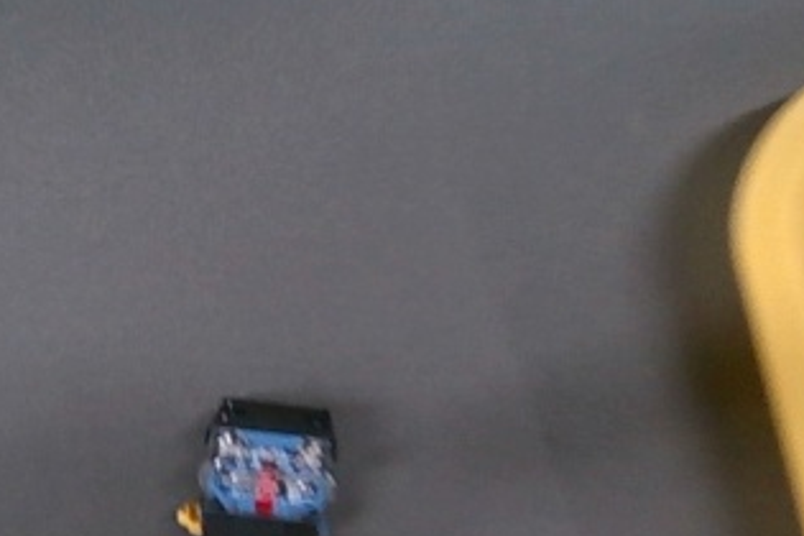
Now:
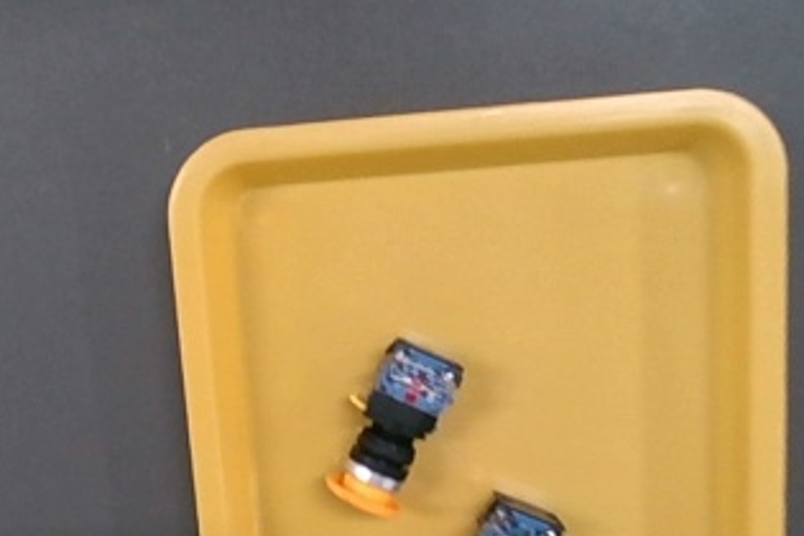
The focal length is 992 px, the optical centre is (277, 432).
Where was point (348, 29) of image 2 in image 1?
out of view
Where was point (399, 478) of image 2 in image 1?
out of view
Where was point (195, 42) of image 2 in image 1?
out of view
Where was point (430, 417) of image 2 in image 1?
out of view
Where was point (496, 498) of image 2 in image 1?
out of view
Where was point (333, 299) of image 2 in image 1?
out of view
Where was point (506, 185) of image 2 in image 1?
out of view
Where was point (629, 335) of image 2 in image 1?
out of view
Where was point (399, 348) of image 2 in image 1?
out of view
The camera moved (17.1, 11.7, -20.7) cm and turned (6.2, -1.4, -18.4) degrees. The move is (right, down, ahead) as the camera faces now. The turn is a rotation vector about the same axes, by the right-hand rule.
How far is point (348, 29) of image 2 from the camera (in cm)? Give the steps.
In image 1: out of view, so can't triangulate
Estimated depth ≈ 44.9 cm
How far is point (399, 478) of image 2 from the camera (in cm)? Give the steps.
In image 1: out of view, so can't triangulate
Estimated depth ≈ 45.3 cm
